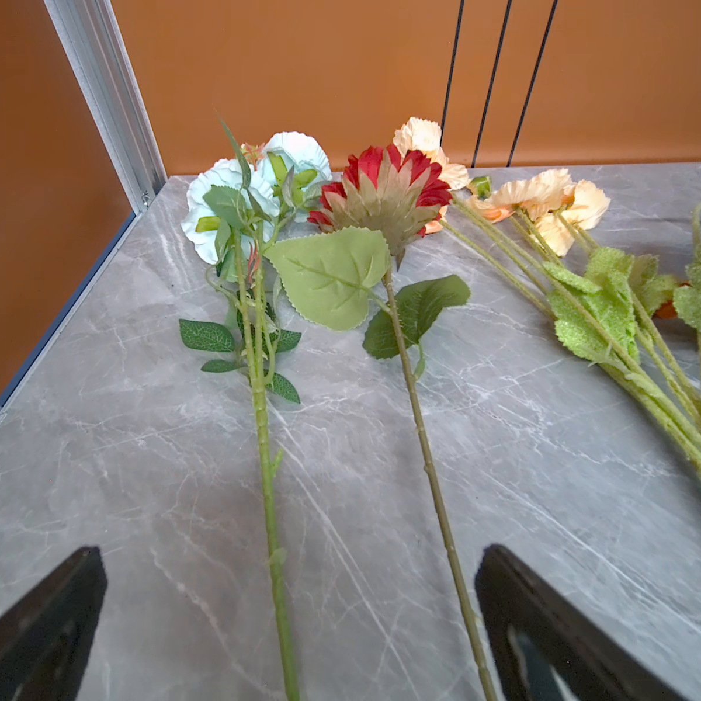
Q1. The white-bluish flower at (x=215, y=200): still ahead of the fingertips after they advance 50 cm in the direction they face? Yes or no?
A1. No.

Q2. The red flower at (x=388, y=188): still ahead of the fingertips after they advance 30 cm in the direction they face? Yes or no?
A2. No.

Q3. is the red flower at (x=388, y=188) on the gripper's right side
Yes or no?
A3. Yes.

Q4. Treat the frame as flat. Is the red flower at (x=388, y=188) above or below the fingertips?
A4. Above.

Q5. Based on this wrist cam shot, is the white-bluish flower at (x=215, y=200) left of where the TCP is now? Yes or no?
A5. Yes.

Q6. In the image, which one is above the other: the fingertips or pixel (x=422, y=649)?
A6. The fingertips.

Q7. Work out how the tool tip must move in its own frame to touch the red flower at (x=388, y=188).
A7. 6.2 cm to the right; 5.7 cm up; 21.2 cm forward.

